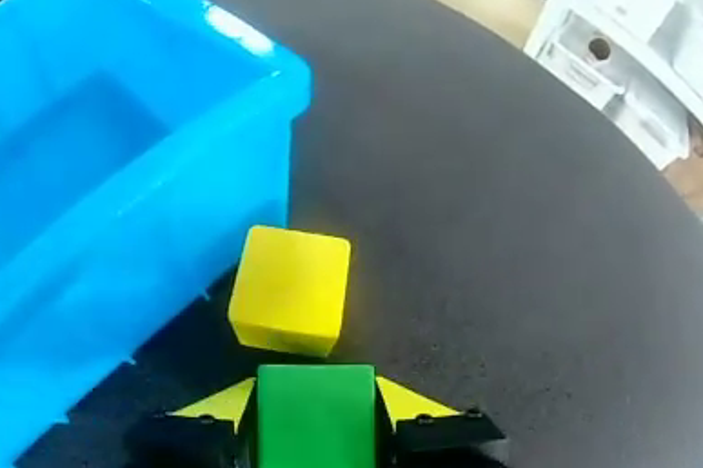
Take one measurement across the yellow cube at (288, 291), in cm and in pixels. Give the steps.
Physical span ≈ 2.9 cm
Edge pixels: (235, 283), (345, 300)
Span in the image = √((345 - 235)² + (300 - 283)²) = 111 px
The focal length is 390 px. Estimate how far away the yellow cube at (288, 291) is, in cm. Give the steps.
Distance = focal length × physical span / span in the image = 390 × 2.9 / 111 = 10.2 cm
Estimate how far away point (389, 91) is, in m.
0.176
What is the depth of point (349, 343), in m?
0.119
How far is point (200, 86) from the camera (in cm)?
10.4
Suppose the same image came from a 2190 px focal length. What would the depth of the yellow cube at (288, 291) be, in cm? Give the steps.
Distance = focal length × physical span / span in the image = 2190 × 2.9 / 111 = 57.2 cm
